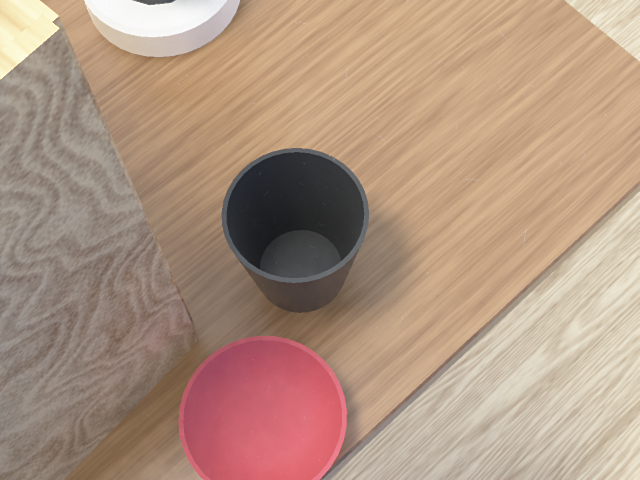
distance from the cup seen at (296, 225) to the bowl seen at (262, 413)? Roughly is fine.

~5 inches.

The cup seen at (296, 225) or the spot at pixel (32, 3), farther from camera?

The cup seen at (296, 225).

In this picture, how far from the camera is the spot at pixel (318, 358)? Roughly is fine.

~26 inches.

